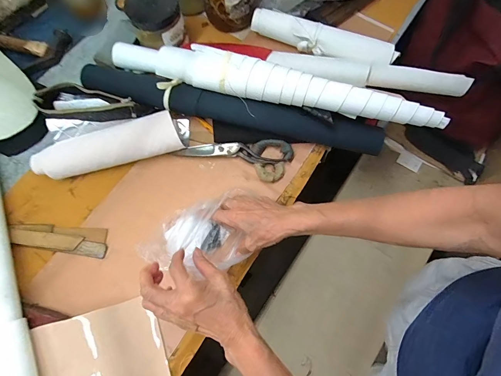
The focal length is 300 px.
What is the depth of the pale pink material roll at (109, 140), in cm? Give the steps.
Opposite edges: (31, 170), (188, 125)
True span ≈ 27.0 cm
Apparent span = sqrt((188 - 31)^2 + (170 - 125)^2) = 163 px
Depth = focal length * true span / apparent span = 300 * 27.0 / 163 = 49.7 cm
